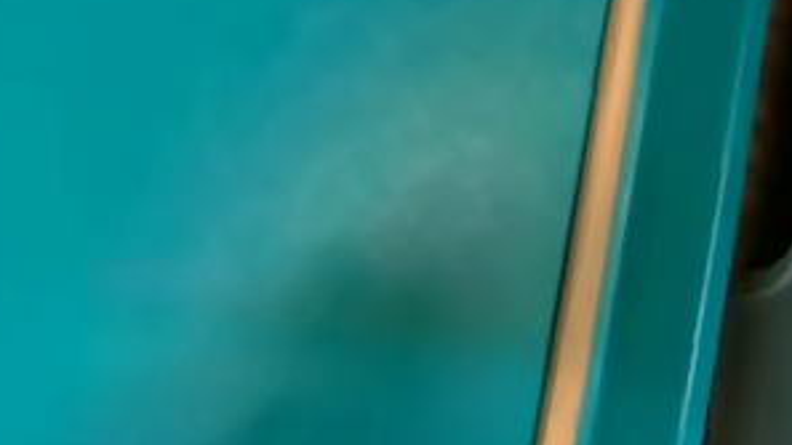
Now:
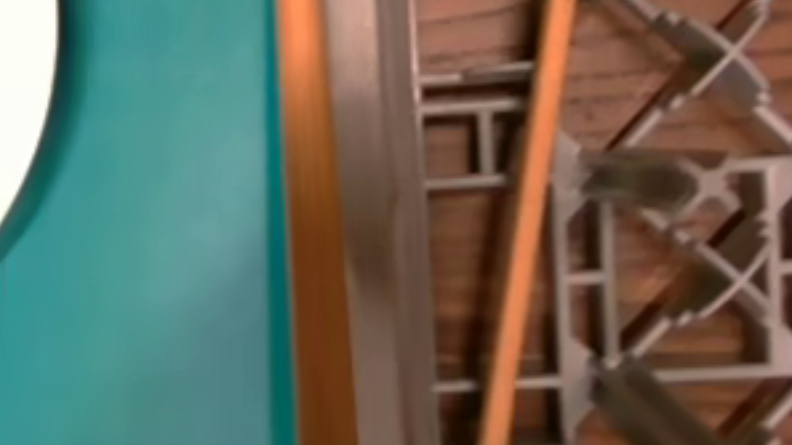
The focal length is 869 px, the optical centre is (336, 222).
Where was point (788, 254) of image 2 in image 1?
out of view
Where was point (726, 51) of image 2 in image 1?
out of view
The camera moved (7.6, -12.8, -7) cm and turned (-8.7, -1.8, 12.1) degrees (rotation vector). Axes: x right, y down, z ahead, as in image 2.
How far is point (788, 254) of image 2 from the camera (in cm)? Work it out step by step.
Same point in image 1: out of view, so can't triangulate
Depth ~ 22.2 cm
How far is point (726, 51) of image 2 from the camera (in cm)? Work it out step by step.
Same point in image 1: out of view, so can't triangulate
Depth ~ 20.2 cm
